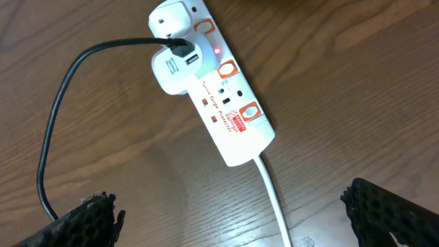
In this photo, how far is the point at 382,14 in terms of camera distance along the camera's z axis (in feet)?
0.82

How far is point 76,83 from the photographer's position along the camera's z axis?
0.33 meters

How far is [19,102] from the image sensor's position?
355 millimetres

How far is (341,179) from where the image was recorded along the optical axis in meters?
0.27

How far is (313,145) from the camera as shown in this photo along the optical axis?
0.892 ft

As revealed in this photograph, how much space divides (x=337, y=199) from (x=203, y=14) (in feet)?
0.86

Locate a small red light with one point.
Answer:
[217,49]

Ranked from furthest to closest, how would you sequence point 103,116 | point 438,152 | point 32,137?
point 32,137, point 103,116, point 438,152

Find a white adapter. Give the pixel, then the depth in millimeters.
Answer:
(171,68), 237 millimeters

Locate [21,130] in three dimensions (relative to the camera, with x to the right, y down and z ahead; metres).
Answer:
(-0.305, 0.010, 0.360)

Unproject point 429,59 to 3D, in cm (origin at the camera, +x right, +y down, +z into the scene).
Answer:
(22.0, -6.7, 24.0)

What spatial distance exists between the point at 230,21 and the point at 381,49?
0.563ft

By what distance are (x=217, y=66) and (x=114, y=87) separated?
159 mm

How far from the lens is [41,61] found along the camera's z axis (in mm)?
341

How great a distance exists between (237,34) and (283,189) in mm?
195

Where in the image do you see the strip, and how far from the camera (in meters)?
[230, 107], 0.261 meters

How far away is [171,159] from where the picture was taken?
0.31m

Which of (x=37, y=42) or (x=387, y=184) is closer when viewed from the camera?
(x=387, y=184)

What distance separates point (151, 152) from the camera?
0.32 m

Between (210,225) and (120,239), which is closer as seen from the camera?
(210,225)
